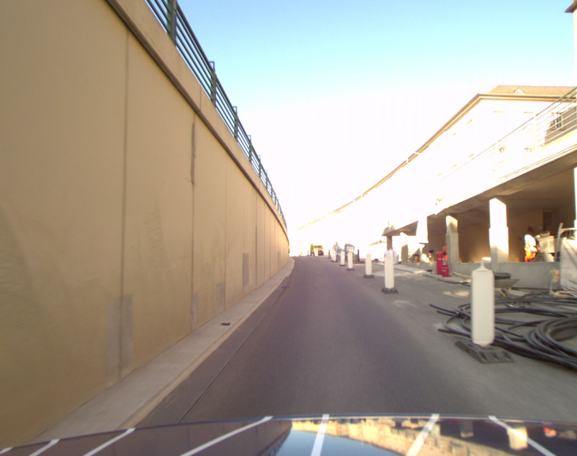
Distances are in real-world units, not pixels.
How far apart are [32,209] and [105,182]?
3.14 feet

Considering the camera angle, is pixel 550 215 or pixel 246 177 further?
pixel 550 215

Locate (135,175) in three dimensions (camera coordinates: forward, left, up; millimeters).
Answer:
(4301, 1829, 624)

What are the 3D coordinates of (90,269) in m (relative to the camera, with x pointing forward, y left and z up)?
(3.43, 1.91, -0.42)

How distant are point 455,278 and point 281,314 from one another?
9599 mm

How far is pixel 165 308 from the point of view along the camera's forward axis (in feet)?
16.0

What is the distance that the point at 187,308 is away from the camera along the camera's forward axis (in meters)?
5.65

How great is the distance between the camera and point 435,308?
7.90 meters

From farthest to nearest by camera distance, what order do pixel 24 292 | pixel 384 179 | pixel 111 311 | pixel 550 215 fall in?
pixel 384 179, pixel 550 215, pixel 111 311, pixel 24 292

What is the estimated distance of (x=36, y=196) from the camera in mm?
2881

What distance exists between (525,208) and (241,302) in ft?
43.9

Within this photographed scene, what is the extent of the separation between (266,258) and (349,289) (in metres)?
3.90

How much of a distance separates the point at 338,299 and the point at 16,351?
824 cm

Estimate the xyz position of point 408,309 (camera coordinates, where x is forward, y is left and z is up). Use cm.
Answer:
(791, -314, -212)

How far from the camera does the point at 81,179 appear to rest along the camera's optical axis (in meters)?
3.39

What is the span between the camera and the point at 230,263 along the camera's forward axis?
8.31 metres

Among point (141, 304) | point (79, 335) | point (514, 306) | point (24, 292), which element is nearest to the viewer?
point (24, 292)

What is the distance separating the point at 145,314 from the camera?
434cm

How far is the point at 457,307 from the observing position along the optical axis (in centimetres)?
790

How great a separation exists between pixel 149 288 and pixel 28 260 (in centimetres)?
181

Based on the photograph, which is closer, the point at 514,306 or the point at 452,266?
the point at 514,306

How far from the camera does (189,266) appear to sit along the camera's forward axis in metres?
5.81

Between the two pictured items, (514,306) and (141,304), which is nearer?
(141,304)
